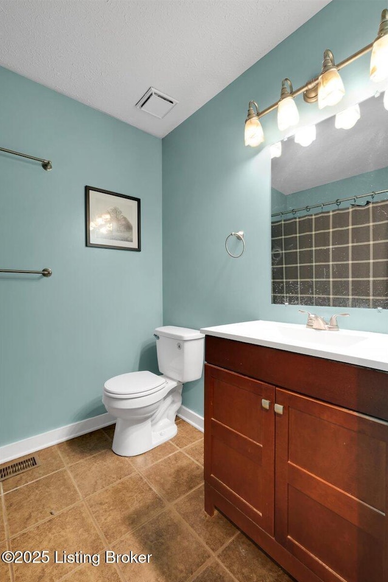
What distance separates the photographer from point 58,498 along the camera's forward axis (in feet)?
4.53

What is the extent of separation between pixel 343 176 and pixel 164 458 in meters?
1.89

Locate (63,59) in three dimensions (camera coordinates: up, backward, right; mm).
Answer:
(1388, -1574, -784)

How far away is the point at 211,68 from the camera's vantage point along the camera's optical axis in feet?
5.35

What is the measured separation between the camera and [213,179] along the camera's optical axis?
190 cm

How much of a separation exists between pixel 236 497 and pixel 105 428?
1311mm

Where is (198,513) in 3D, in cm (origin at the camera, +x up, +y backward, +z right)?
(-108, -127, 2)

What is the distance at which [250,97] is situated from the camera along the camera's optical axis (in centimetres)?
162

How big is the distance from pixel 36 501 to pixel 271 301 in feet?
5.40

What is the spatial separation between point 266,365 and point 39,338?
1.55 m

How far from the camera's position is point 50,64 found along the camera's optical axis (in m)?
1.61

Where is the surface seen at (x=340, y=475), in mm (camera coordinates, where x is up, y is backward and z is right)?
(-542, -773, 432)

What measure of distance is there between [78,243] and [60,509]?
62.7 inches

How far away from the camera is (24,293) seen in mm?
1737

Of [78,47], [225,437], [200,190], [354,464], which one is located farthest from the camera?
[200,190]

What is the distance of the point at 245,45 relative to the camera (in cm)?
148

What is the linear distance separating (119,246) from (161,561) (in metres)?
1.89

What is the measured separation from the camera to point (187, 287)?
2.15 meters

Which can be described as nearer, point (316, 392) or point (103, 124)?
point (316, 392)

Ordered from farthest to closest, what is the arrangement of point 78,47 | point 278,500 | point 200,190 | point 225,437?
point 200,190, point 78,47, point 225,437, point 278,500

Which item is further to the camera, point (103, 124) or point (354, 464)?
point (103, 124)

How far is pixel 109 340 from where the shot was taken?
2.14m

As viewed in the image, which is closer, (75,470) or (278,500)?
(278,500)
